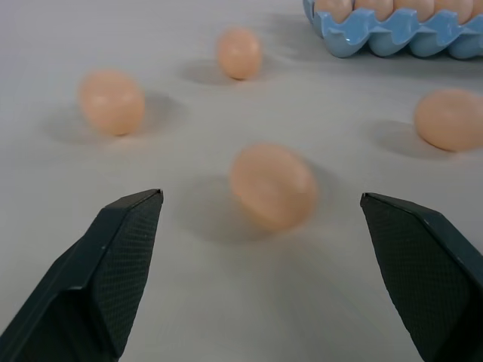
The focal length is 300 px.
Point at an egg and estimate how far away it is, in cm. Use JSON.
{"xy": [272, 182], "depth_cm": 13.5}
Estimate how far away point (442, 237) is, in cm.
6.6
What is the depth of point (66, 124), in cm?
20.0
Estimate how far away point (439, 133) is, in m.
0.192
